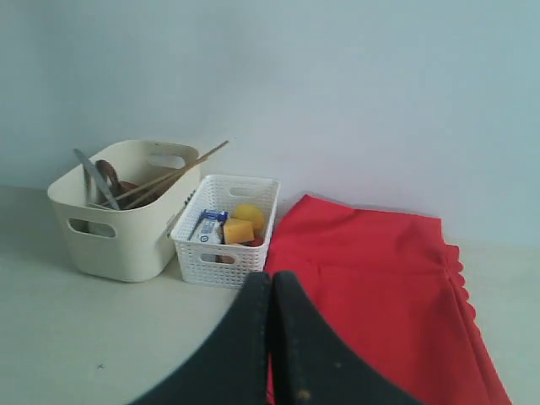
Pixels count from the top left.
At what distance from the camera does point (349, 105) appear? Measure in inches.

Approx. 26.8 inches

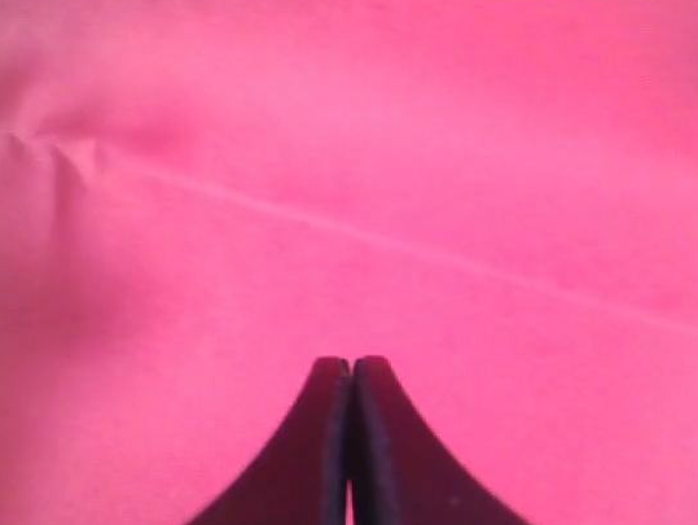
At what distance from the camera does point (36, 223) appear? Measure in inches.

Approx. 5.6 inches

